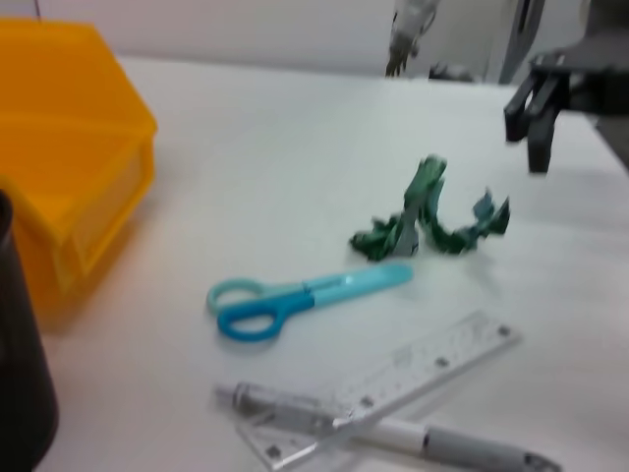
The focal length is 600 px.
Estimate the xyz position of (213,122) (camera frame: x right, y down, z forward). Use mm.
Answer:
(-88, -108, 558)

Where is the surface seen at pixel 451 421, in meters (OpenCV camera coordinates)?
(0.065, 0.084, 0.275)

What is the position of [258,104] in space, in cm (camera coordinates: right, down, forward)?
(-4.9, -13.4, 59.9)

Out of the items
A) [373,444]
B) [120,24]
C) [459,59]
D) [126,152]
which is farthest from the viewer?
[459,59]

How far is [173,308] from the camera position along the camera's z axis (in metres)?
0.332

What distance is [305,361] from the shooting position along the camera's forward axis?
302 mm

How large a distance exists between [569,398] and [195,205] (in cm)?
26.8

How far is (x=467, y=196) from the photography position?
0.460 m

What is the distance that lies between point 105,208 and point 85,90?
97 mm

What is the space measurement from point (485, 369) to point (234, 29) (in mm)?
530

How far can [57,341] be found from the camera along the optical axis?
306 mm

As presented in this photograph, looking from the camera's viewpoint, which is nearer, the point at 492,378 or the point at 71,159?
the point at 492,378

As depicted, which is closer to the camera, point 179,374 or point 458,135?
point 179,374

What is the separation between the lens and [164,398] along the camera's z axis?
0.911 ft

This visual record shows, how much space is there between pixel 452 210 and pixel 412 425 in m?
0.212

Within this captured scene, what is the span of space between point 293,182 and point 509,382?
0.231m

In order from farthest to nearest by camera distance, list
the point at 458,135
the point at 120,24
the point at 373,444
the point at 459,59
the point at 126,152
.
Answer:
the point at 459,59 → the point at 120,24 → the point at 458,135 → the point at 126,152 → the point at 373,444

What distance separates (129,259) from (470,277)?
0.210m

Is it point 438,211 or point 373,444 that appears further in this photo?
point 438,211

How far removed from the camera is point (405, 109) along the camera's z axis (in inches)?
23.92

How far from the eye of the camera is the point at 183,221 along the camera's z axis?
409 millimetres

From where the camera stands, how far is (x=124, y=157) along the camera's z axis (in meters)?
0.347

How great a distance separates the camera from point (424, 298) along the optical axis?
35.0 centimetres
